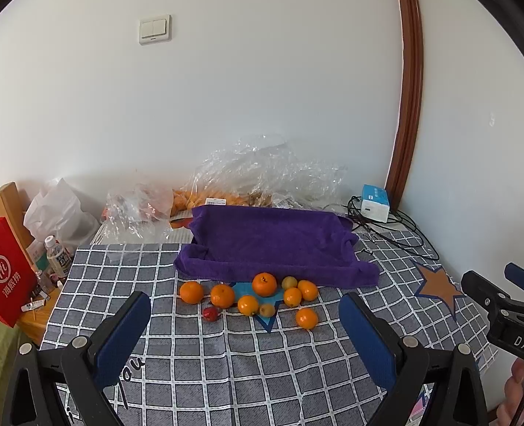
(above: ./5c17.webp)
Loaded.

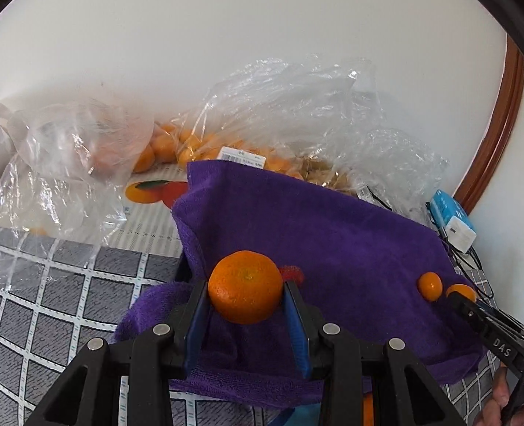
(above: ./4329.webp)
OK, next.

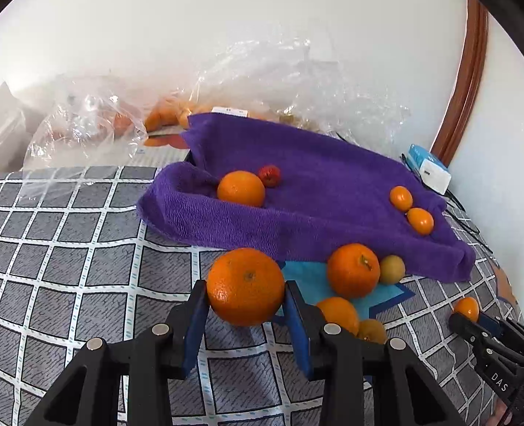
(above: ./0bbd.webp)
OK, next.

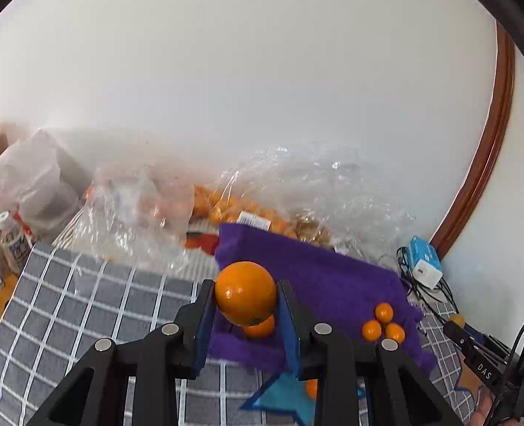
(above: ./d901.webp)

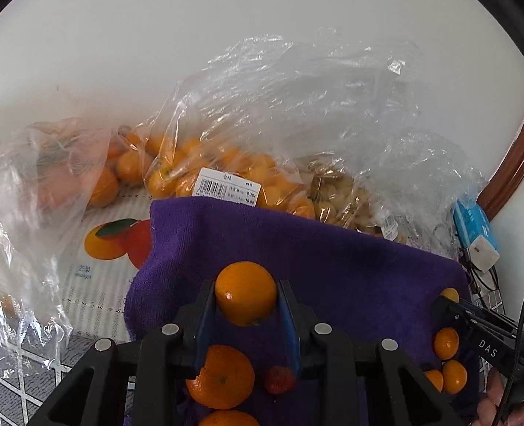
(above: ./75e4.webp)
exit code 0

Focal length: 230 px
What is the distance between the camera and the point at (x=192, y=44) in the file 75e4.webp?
7.1 inches.

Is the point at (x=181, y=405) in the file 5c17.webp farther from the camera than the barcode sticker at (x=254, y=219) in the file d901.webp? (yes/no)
No.

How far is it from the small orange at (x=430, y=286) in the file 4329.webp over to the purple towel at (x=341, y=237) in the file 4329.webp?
5.0 inches.

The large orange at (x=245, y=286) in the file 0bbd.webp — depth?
3.9 inches.

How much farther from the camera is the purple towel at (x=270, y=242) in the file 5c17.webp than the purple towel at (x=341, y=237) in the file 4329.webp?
9.7 inches.

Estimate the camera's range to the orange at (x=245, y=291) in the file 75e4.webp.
3.7 inches.

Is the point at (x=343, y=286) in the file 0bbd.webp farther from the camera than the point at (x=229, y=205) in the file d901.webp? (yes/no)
No.

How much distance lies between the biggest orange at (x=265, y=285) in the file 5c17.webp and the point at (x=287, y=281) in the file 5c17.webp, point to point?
1.7 inches.

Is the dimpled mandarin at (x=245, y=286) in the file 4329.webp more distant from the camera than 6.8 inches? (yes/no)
No.

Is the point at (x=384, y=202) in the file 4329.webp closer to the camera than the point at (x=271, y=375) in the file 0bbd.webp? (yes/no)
No.

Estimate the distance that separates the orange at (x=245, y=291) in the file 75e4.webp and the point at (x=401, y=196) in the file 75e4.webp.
8.6 inches.

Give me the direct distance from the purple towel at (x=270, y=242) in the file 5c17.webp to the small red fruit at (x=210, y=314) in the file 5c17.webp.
8.7 inches.

